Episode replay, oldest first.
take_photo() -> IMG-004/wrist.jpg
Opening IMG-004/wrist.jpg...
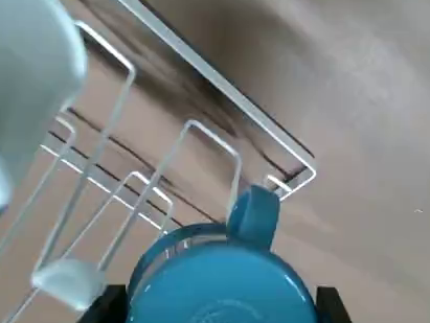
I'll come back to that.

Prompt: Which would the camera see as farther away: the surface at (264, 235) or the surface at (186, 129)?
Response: surface at (186, 129)

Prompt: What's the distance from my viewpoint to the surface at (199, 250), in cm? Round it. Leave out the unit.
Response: 13

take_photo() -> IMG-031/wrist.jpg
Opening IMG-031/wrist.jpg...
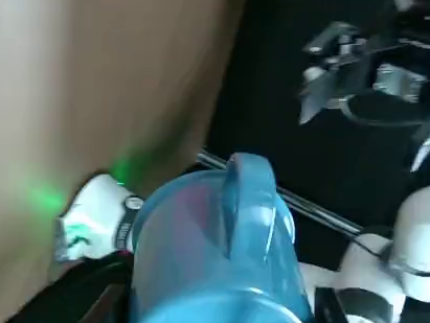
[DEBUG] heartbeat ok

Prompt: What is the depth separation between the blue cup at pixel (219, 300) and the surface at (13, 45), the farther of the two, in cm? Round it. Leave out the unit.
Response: 44

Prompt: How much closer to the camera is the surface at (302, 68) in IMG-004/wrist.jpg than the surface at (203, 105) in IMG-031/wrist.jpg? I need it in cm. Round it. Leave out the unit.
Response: 105

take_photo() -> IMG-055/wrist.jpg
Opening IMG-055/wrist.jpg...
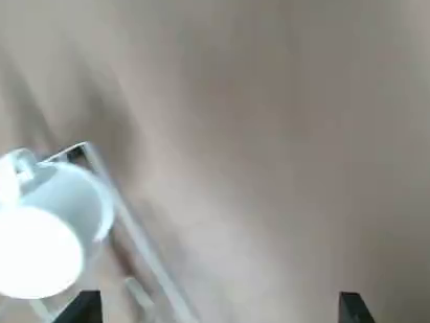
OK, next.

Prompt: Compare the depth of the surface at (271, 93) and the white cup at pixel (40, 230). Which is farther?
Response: surface at (271, 93)

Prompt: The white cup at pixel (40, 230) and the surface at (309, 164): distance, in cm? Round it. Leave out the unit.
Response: 25

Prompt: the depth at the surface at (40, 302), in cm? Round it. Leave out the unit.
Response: 44

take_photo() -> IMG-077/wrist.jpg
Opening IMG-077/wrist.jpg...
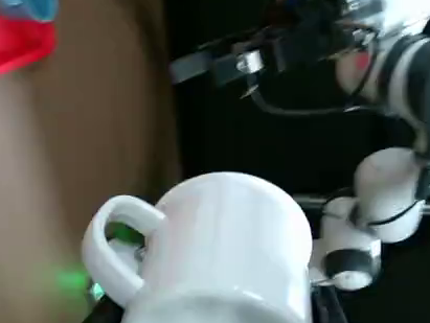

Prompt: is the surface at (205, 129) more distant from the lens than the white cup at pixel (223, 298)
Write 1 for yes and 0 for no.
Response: 1

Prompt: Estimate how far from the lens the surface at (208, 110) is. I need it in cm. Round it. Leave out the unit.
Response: 153

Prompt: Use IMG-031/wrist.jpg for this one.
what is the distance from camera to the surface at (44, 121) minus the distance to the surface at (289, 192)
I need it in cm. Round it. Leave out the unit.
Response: -82

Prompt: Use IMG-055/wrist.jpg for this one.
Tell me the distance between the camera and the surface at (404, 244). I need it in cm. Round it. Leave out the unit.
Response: 41

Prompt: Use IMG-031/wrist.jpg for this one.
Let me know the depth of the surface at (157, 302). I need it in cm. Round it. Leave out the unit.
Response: 12

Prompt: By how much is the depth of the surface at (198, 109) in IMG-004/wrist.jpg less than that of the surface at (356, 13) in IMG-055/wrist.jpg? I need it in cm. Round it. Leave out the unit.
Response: 10

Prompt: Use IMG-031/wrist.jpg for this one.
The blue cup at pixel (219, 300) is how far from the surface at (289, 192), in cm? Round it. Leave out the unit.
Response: 141

